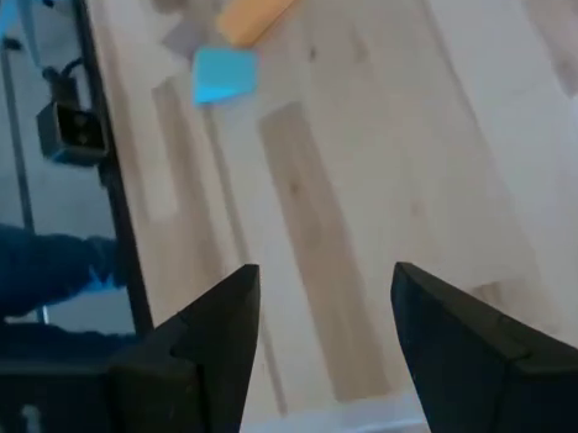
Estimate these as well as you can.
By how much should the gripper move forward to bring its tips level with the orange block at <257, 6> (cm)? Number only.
21.9
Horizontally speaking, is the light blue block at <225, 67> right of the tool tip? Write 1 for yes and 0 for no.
0
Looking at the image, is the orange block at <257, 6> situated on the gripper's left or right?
left
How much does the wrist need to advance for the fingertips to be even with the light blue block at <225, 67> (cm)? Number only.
21.4
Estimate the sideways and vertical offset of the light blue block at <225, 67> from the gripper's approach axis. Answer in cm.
5.7 left and 5.4 up
